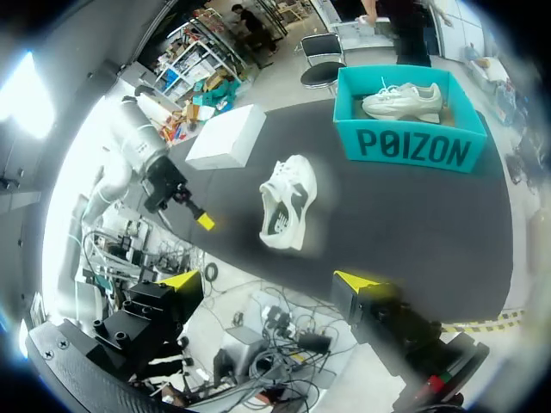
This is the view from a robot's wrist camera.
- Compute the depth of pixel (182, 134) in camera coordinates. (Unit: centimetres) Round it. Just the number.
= 365
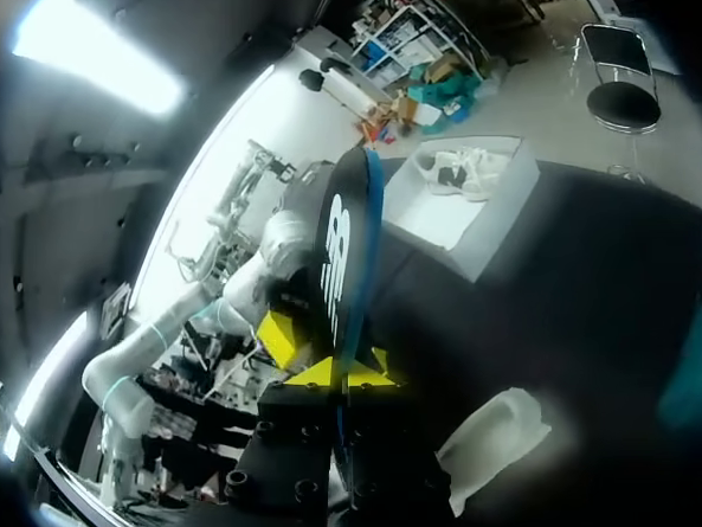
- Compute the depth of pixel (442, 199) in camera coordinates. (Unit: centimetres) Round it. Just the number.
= 62
